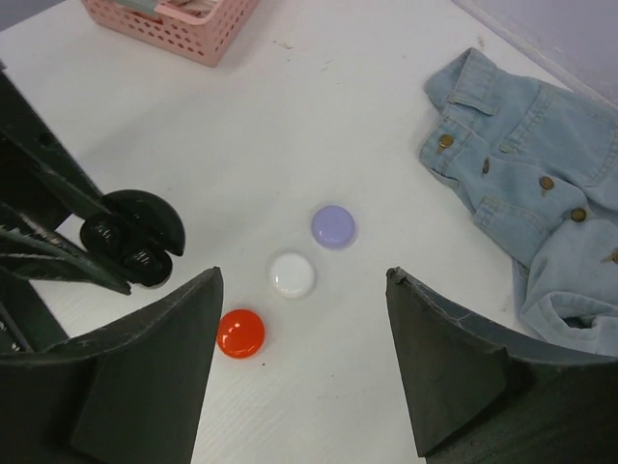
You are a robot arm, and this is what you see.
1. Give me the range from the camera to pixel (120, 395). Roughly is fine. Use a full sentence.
The distance from the camera to pixel (120, 395) is 3 inches.
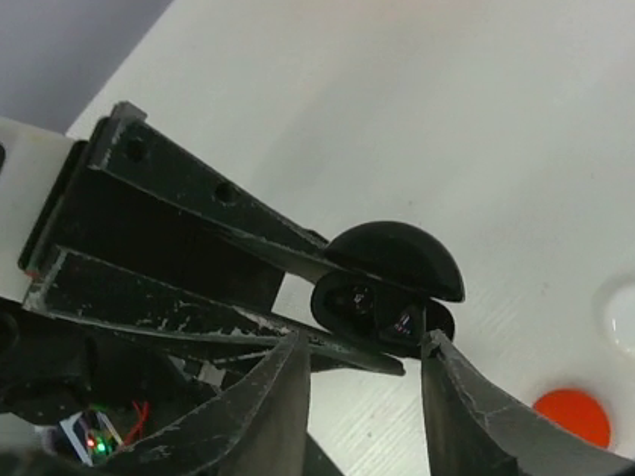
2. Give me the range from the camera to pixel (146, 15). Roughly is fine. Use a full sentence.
The distance from the camera to pixel (146, 15) is 26 inches.
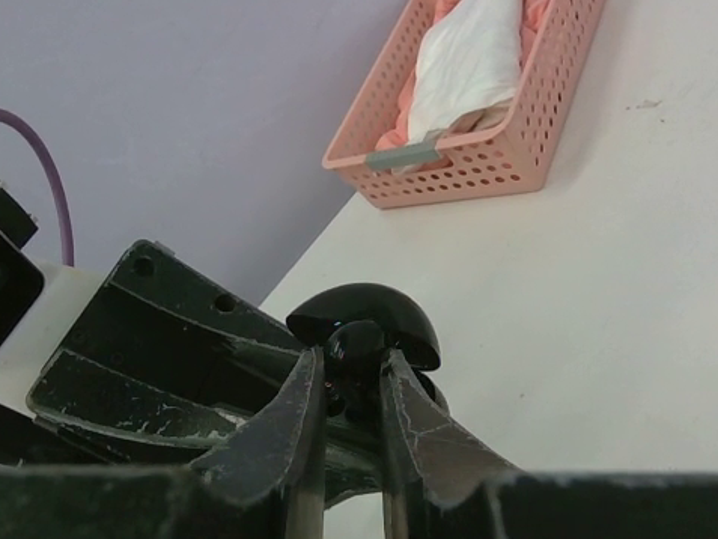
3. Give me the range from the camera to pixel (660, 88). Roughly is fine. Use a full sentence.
The distance from the camera to pixel (660, 88) is 19 inches.
